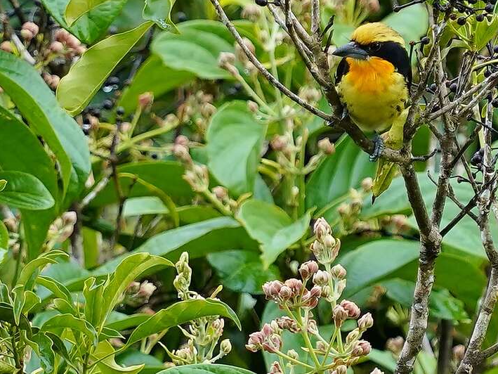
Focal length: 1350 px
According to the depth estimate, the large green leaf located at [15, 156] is 740 millimeters from the camera.
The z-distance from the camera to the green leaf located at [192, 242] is 814 millimeters.
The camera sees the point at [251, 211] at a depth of 821 millimeters.
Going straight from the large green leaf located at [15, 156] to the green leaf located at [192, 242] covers 131 millimeters.
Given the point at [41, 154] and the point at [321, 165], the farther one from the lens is the point at [321, 165].
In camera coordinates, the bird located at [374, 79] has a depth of 843 millimeters.
